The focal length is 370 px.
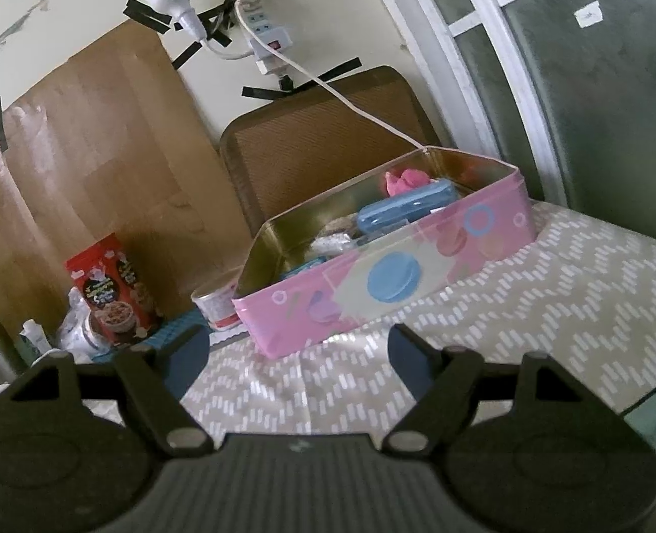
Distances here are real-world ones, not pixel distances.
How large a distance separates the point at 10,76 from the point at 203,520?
0.88 metres

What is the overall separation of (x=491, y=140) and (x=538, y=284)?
16.97 inches

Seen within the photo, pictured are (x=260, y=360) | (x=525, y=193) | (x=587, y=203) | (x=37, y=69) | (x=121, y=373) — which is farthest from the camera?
(x=37, y=69)

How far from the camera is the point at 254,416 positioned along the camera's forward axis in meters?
0.28

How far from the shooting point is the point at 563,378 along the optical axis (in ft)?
0.24

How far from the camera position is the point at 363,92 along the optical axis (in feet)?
1.92

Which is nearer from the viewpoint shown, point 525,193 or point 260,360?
point 525,193

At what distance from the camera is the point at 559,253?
28.1 centimetres

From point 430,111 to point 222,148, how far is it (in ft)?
1.26

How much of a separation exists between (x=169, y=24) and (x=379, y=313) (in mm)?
604

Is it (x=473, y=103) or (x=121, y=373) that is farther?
(x=473, y=103)

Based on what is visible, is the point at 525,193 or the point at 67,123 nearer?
the point at 525,193

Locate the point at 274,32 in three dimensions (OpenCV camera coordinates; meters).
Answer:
(-0.080, -0.370, 0.513)

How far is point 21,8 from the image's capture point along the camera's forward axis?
1.443ft

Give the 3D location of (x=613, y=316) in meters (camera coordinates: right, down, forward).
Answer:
(0.192, 0.037, 0.197)

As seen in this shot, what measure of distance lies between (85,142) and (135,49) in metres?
0.20

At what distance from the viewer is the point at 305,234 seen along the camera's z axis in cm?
61.5

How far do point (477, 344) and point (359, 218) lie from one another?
297 millimetres

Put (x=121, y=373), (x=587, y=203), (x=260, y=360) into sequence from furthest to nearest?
1. (x=587, y=203)
2. (x=260, y=360)
3. (x=121, y=373)

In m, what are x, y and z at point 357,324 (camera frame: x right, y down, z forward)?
(0.027, 0.052, 0.337)

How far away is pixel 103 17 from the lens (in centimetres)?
49.5

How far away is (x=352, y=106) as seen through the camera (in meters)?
0.54

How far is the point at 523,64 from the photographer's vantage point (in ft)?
1.21
